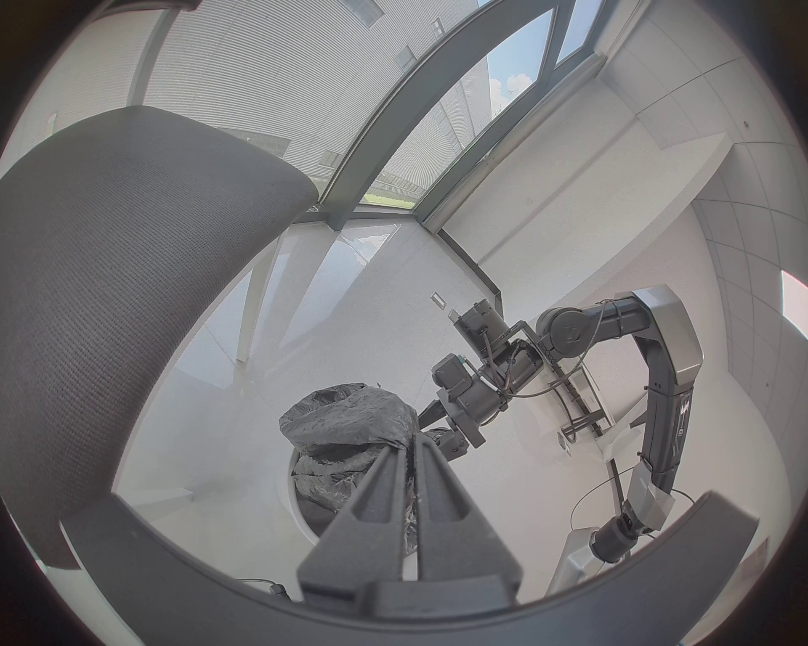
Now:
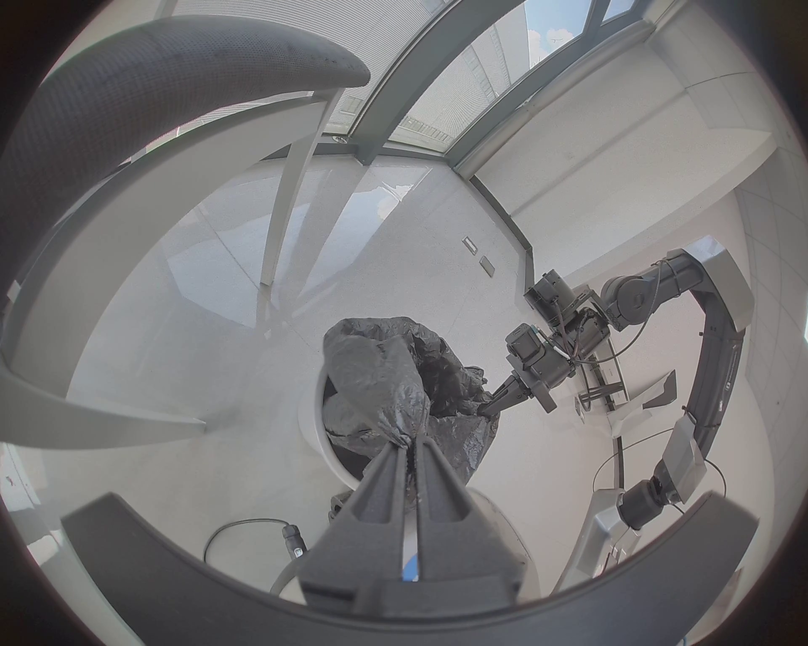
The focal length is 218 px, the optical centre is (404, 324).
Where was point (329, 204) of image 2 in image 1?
[301, 274]
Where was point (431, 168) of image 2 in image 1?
[400, 226]
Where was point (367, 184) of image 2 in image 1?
[337, 250]
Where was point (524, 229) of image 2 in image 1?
[491, 275]
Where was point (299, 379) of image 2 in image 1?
[275, 450]
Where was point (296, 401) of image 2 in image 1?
[274, 470]
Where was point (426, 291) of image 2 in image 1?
[395, 353]
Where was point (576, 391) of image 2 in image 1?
[558, 425]
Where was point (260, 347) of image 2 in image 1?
[238, 420]
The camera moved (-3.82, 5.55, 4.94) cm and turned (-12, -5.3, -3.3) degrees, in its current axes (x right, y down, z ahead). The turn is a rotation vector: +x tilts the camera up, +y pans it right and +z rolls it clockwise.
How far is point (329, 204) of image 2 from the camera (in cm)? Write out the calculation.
In image 1: (301, 274)
Lens distortion: too large to triangulate
Estimated depth ≈ 65.4 cm
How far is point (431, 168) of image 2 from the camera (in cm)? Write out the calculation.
In image 1: (400, 226)
Lens distortion: too large to triangulate
Estimated depth ≈ 145.4 cm
